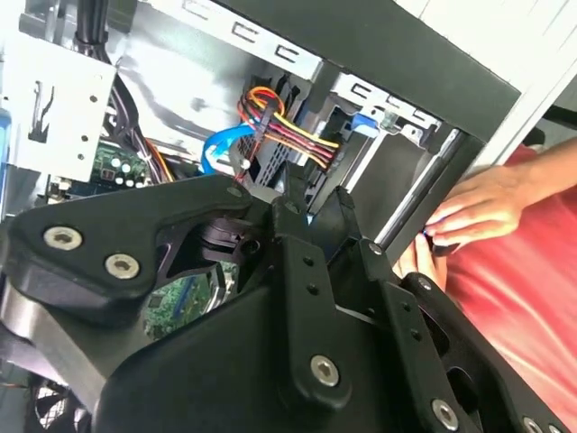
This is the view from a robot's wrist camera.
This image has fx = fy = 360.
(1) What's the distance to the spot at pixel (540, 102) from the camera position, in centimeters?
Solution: ~47.0 centimeters.
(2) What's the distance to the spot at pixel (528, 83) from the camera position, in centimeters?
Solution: ~44.5 centimeters.
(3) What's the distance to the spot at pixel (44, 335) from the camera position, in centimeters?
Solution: ~6.5 centimeters.
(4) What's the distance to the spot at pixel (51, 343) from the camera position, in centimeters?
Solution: ~6.5 centimeters.
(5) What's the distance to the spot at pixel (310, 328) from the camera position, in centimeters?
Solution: ~7.0 centimeters.
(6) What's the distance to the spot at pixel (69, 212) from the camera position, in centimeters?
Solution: ~7.3 centimeters.
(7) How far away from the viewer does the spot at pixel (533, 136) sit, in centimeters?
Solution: ~94.5 centimeters.
